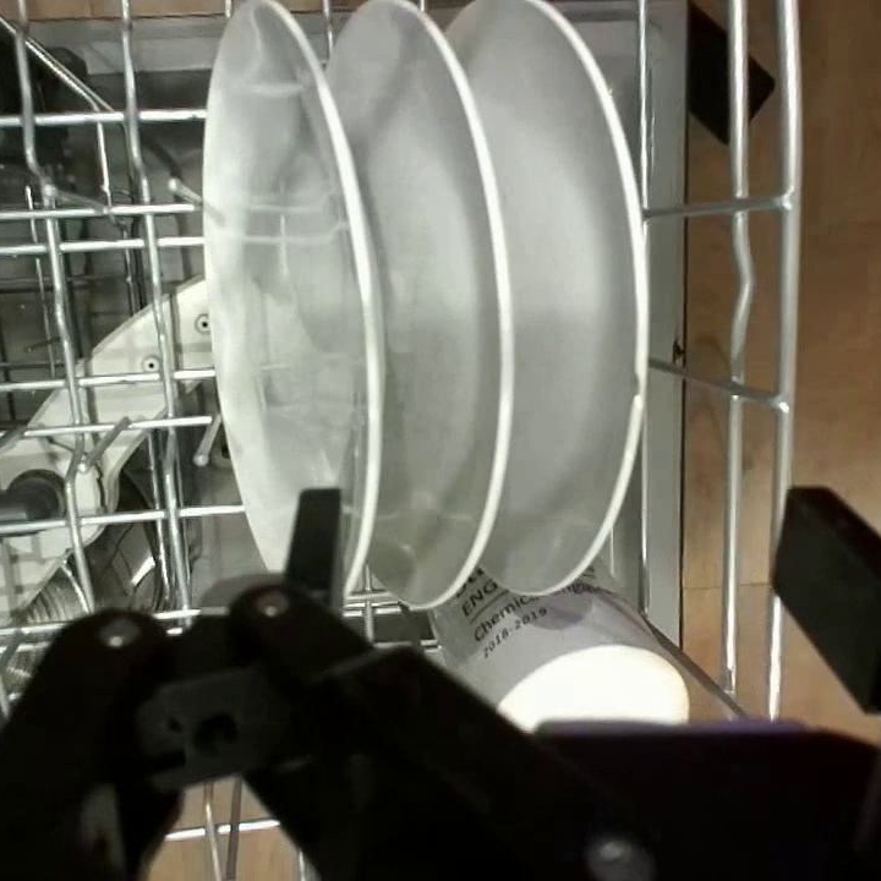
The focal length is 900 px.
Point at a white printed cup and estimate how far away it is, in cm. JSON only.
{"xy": [558, 656], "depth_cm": 32.1}
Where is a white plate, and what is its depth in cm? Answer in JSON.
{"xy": [547, 108], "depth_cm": 25.2}
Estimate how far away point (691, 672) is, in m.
0.340
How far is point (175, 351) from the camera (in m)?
0.417
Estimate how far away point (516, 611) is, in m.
0.345
